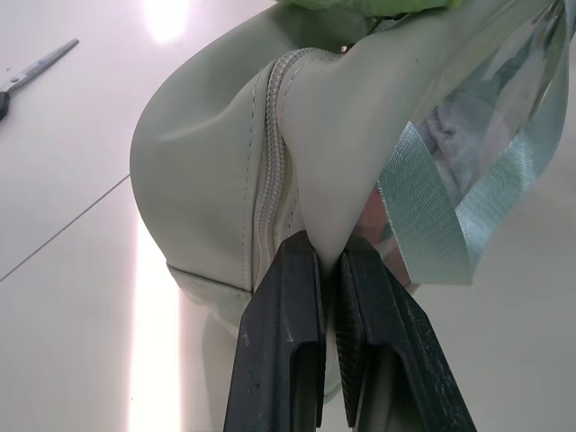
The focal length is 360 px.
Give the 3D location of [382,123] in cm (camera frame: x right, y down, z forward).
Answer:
(2.1, -2.1, 7.8)

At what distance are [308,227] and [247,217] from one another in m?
0.031

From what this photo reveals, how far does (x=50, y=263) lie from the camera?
0.233 metres

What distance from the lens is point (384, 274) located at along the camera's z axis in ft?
0.240

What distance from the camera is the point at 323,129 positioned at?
83 millimetres

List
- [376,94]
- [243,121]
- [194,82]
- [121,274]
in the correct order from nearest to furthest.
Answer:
[376,94]
[243,121]
[194,82]
[121,274]

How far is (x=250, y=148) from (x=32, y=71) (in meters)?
0.368

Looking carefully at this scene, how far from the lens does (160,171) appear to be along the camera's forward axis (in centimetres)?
12.2

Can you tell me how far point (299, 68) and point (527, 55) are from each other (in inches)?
4.98

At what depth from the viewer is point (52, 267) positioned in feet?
0.757

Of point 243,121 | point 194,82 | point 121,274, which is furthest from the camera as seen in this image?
point 121,274

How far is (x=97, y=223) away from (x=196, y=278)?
5.85 inches

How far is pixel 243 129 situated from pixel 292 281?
51 mm

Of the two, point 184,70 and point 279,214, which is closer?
point 279,214

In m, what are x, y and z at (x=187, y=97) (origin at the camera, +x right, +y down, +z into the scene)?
(-0.035, -0.042, 0.124)

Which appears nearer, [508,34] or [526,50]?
[508,34]

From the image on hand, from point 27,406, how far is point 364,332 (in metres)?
0.209

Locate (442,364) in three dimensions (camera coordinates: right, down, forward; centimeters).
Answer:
(2.7, 2.6, 6.1)

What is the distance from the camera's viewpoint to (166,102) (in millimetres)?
125

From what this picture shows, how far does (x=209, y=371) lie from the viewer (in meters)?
0.197

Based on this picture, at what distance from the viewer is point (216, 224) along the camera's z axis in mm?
119

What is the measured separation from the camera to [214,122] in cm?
10.8

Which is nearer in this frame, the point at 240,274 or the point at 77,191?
the point at 240,274
